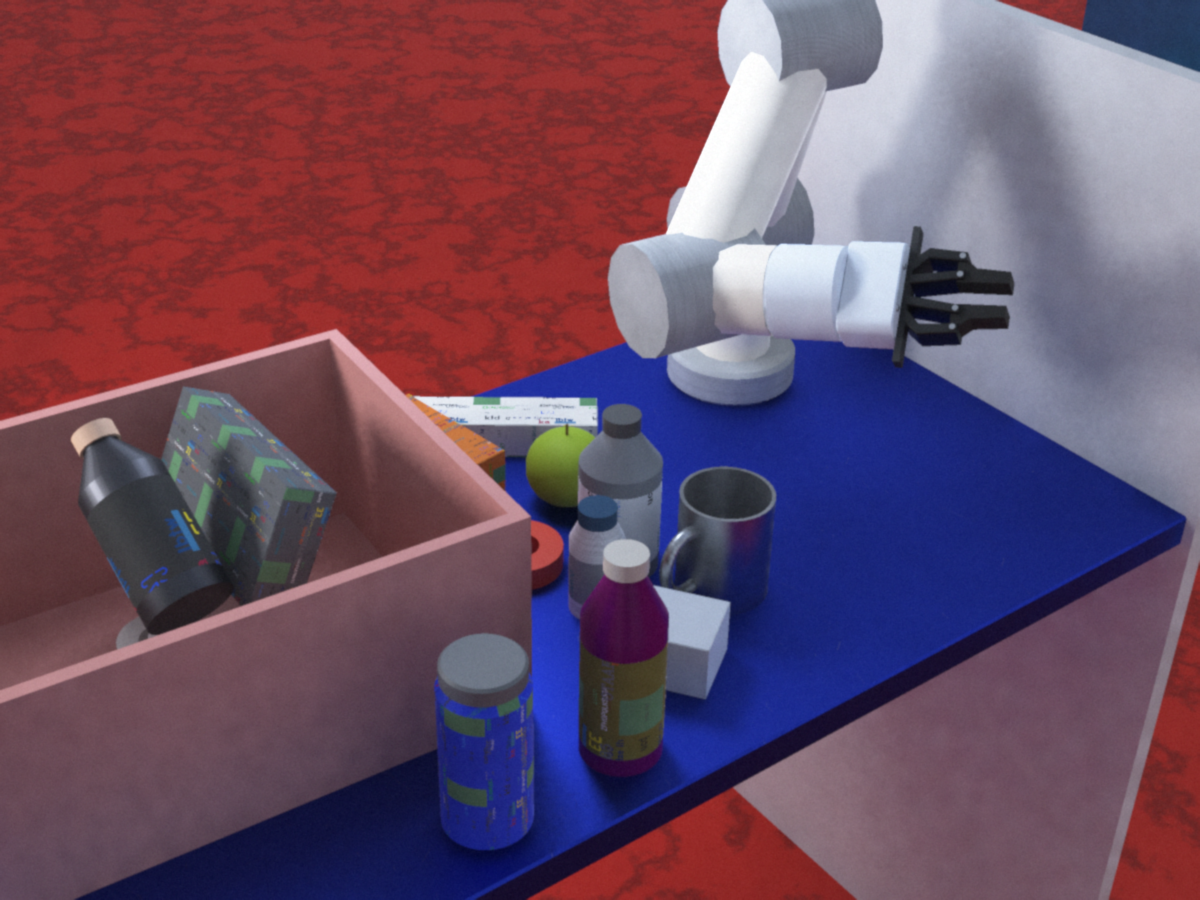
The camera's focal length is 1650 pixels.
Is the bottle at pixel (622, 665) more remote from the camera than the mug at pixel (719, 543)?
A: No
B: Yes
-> A
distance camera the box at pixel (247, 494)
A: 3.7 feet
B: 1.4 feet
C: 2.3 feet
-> A
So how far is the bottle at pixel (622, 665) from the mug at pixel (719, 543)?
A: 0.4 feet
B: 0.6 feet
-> B
